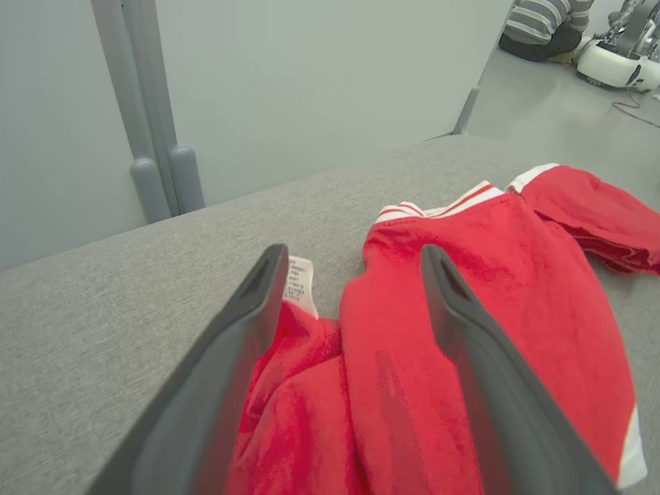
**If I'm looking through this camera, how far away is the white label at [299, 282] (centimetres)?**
22 cm

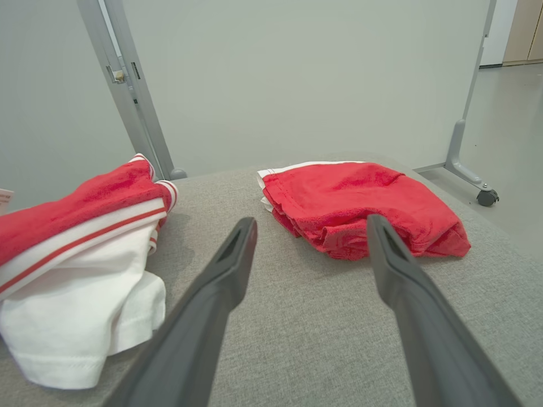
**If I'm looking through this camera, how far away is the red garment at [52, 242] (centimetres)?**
19 cm

